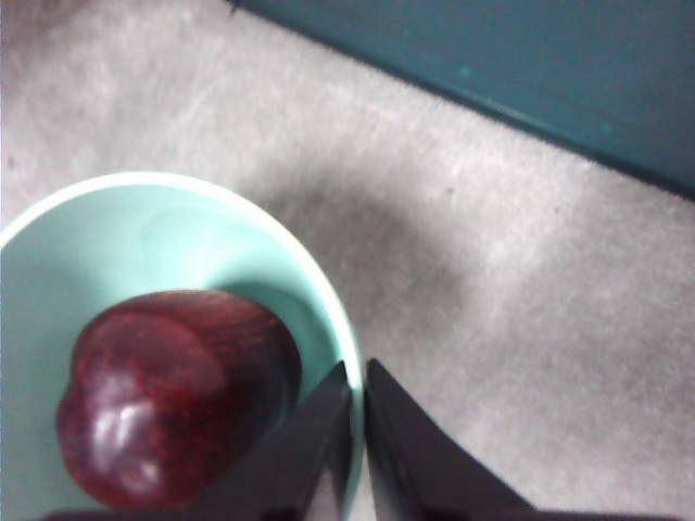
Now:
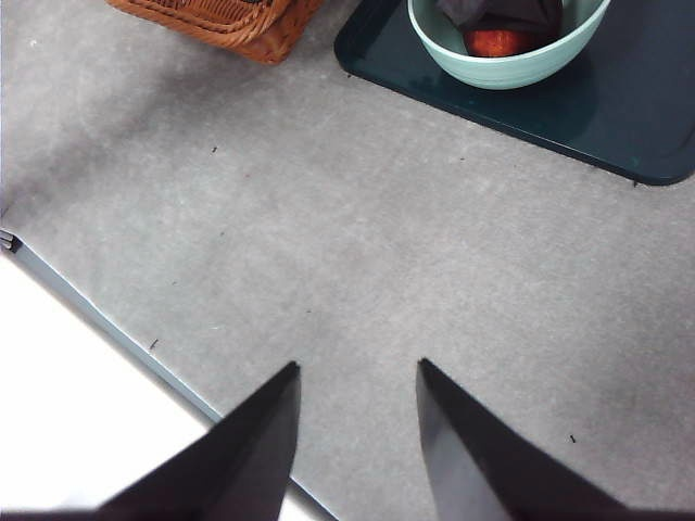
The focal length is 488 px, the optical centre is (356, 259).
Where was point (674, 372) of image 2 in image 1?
out of view
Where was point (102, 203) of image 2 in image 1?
out of view
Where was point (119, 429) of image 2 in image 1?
out of view
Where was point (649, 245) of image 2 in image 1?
out of view
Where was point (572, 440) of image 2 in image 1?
out of view
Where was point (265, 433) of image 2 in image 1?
on the gripper
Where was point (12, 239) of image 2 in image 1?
out of view
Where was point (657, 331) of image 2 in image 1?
out of view
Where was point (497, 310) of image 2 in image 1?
out of view
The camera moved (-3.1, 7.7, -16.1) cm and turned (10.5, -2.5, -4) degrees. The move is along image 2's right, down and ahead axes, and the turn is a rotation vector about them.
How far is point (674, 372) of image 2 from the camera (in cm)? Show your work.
In image 1: out of view, so can't triangulate
Estimated depth ≈ 24.9 cm
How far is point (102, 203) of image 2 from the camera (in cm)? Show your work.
In image 1: out of view, so can't triangulate
Estimated depth ≈ 41.2 cm
